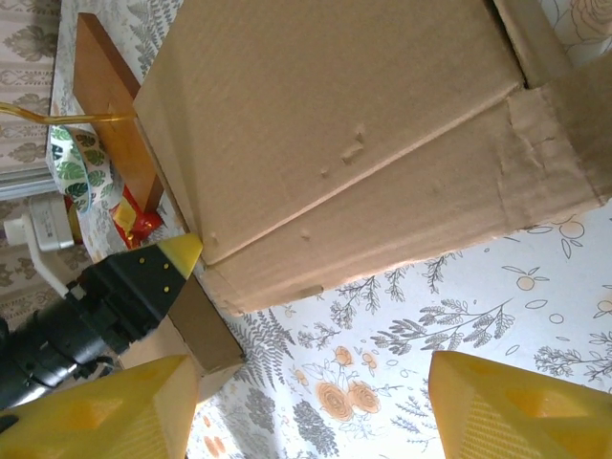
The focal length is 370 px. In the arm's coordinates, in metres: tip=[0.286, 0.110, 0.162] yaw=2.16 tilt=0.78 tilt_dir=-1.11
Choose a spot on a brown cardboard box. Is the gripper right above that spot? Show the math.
Brown cardboard box: pixel (340, 141)
Where the gripper would land: (475, 250)
Error right in the picture ≈ -0.068 m
Error up in the picture ≈ 0.043 m
Picture right, in the arm's axes = (cos(yaw), sin(yaw)) = (cos(2.16), sin(2.16)) = (-0.556, 0.831)
Picture up, in the arm's axes = (-sin(yaw), cos(yaw)) = (-0.831, -0.556)
Move = error right * picture right + error up * picture up = -0.068 * (-0.556, 0.831) + 0.043 * (-0.831, -0.556) = (0.002, -0.080) m
New position = tip + move = (0.286, 0.110) + (0.002, -0.080) = (0.288, 0.030) m
Length of the move = sqrt(0.002^2 + (-0.080)^2) = 0.080 m
Lined up (within 0.02 m)? 0.080 >= 0.02, so no
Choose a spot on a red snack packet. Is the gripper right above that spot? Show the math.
Red snack packet: pixel (135, 225)
Where the gripper would land: (475, 250)
Error right in the picture ≈ -0.424 m
Error up in the picture ≈ -0.089 m, ignoring height (the point only appears above the landing spot because of the viewpoint)
Picture right, in the arm's axes = (cos(yaw), sin(yaw)) = (cos(2.16), sin(2.16)) = (-0.556, 0.831)
Picture up, in the arm's axes = (-sin(yaw), cos(yaw)) = (-0.831, -0.556)
Move = error right * picture right + error up * picture up = -0.424 * (-0.556, 0.831) + (-0.089) * (-0.831, -0.556) = (0.310, -0.303) m
New position = tip + move = (0.286, 0.110) + (0.310, -0.303) = (0.596, -0.193) m
Length of the move = sqrt(0.310^2 + (-0.303)^2) = 0.433 m
Lined up (within 0.02 m)? 0.433 >= 0.02, so no
